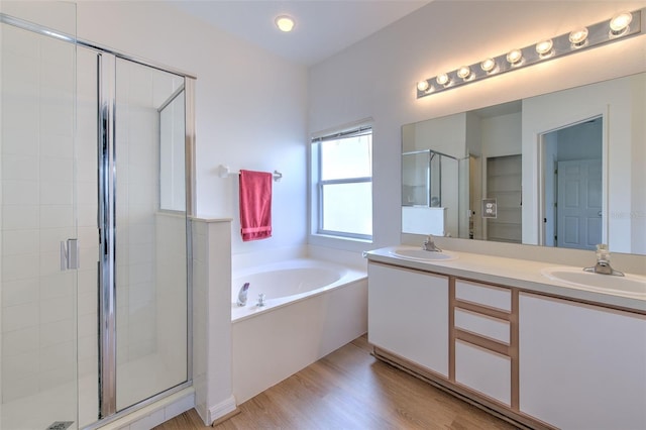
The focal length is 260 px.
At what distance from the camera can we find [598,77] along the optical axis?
58.0 inches

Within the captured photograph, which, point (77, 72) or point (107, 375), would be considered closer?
point (107, 375)

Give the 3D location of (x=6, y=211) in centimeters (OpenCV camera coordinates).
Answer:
(-169, -2, 139)

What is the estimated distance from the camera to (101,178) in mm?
1453

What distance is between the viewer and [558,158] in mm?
1604

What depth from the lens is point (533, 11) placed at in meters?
1.66

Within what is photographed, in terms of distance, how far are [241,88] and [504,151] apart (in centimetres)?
237

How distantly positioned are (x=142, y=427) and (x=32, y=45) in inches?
83.0

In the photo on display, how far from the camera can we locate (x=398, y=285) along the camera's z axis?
181 cm

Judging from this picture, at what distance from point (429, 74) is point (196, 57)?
2008 millimetres

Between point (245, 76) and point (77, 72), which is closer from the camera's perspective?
point (77, 72)

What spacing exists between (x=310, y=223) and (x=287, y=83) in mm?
1661

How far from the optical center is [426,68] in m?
2.18

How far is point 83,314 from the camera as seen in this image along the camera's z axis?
5.41 ft

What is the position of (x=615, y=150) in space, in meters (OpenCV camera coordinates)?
(1.59, -0.35, 1.42)

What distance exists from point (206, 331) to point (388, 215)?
1.76 m

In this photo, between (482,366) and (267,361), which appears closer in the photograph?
(482,366)

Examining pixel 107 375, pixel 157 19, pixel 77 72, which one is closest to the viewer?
pixel 107 375

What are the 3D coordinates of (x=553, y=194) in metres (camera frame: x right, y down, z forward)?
(1.44, -0.13, 1.63)

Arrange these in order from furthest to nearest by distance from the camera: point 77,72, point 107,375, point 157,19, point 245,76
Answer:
point 245,76 > point 157,19 > point 77,72 > point 107,375

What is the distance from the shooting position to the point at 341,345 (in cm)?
220

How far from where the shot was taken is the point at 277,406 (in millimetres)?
1551

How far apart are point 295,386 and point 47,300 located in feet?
5.13
